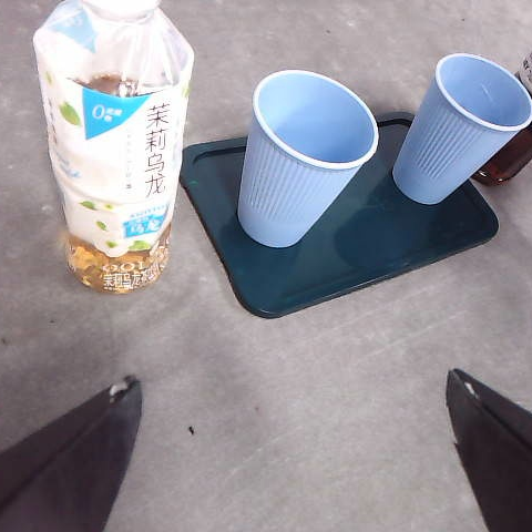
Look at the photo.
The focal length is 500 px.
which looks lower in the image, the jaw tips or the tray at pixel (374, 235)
In the image, the jaw tips appear lower than the tray at pixel (374, 235).

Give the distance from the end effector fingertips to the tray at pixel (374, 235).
About 311 millimetres from the tray at pixel (374, 235).

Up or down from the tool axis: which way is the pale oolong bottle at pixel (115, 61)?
To aim directly at the pale oolong bottle at pixel (115, 61), the end effector must shift, in its own frame, up.

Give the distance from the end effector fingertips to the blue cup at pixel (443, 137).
About 320 millimetres from the blue cup at pixel (443, 137).

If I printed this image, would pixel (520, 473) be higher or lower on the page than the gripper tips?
In the image, pixel (520, 473) appears lower than the gripper tips.

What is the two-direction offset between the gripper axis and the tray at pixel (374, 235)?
In gripper coordinates, pointing the fingers straight at the tray at pixel (374, 235) calls for a shift of 65 millimetres right and 52 millimetres down.

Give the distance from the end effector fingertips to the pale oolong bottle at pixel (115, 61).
About 152 millimetres from the pale oolong bottle at pixel (115, 61).

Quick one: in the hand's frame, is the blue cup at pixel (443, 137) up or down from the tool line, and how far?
The up/down offset of the blue cup at pixel (443, 137) from the tool axis, in the gripper's frame, is 28 millimetres up.

